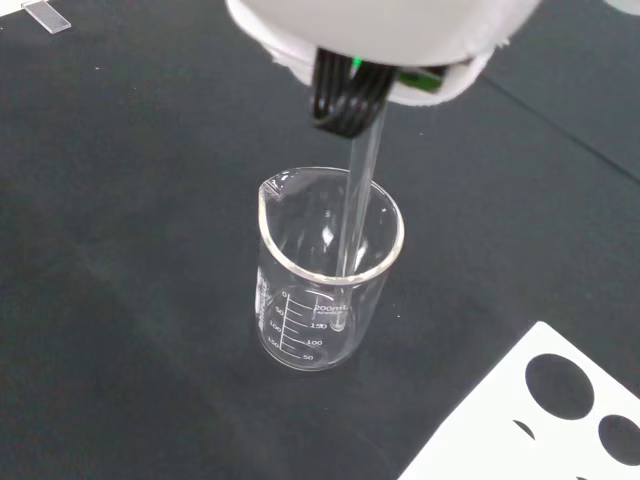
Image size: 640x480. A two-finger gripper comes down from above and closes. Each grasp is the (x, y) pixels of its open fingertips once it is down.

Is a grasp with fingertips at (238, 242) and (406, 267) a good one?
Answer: Yes

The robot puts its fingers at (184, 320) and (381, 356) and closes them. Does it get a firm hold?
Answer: No

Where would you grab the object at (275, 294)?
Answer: [[233, 235], [410, 273]]

